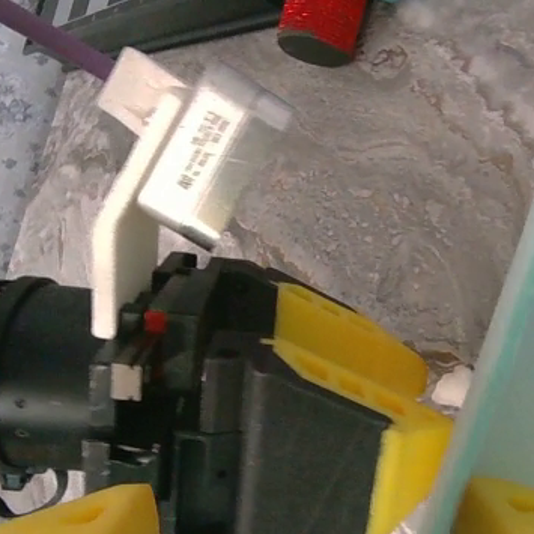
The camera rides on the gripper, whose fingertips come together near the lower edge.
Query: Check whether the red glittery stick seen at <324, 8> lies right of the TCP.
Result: yes
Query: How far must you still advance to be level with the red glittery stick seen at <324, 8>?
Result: 23.6 centimeters
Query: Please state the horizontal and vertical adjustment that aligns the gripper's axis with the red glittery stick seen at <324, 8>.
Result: 1.2 centimeters to the right, 7.3 centimeters up
